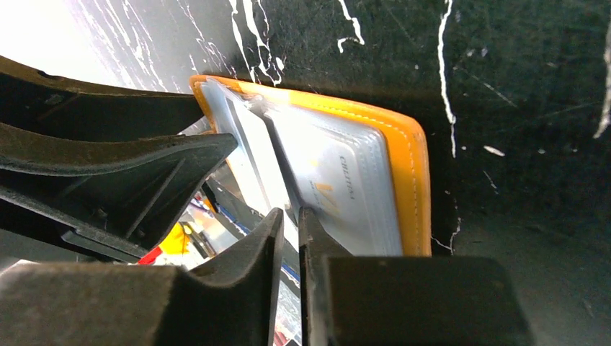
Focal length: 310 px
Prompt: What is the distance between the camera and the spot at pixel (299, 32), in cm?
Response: 10.0

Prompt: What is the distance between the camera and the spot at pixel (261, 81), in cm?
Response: 13.7

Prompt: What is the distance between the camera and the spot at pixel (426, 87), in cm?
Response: 7.7

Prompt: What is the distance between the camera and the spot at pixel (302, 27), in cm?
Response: 9.8

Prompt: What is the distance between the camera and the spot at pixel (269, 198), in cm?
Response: 18.0

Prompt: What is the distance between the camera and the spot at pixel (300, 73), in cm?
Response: 11.2

